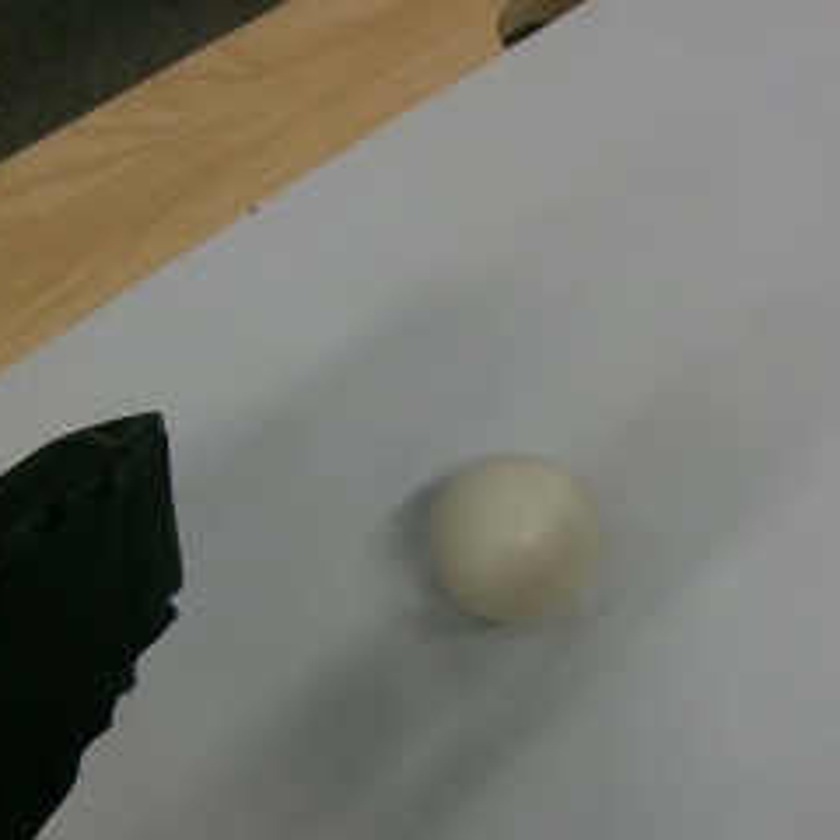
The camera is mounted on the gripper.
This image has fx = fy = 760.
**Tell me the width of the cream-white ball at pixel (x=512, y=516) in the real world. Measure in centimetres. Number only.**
3.8

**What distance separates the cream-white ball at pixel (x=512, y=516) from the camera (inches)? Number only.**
6.6

